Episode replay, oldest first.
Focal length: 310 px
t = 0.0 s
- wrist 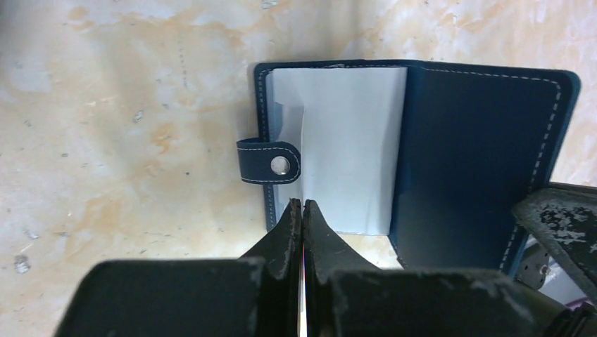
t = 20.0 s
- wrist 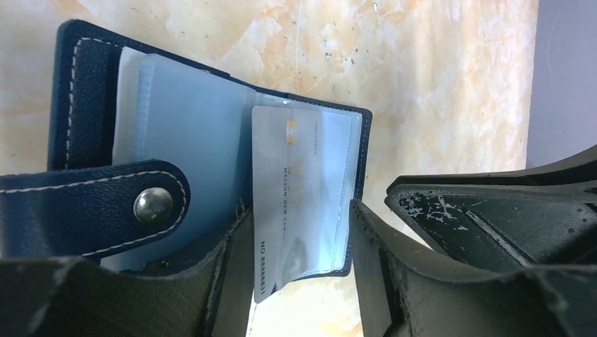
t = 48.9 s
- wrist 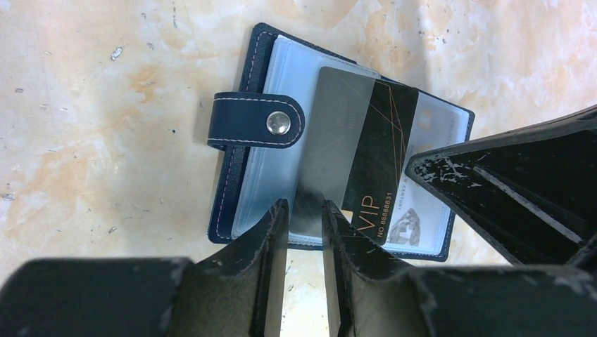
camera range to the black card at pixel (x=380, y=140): 16.0 centimeters
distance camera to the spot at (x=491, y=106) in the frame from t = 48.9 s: 22.3 centimeters
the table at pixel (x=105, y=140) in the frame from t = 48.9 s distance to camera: 12.2 centimeters
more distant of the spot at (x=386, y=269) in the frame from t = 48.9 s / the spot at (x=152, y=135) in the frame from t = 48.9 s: the spot at (x=152, y=135) in the frame from t = 48.9 s
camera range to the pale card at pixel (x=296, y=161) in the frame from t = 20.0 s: 14.7 centimeters
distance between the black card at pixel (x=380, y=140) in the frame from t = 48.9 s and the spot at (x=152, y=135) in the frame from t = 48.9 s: 10.9 centimeters
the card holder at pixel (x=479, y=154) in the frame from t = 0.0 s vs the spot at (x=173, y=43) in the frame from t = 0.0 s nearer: the card holder at pixel (x=479, y=154) in the frame from t = 0.0 s
